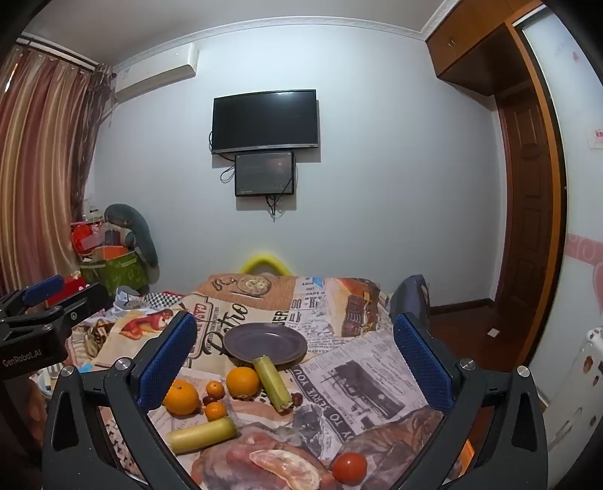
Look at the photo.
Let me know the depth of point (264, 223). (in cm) Roughly 157.6 centimeters
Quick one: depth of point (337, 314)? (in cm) Roughly 65.0 centimeters
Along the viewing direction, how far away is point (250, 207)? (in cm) Roughly 155.6 centimeters
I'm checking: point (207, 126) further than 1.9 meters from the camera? No
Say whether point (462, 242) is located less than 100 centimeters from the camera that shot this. No
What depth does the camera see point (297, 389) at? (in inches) Roughly 15.2 inches
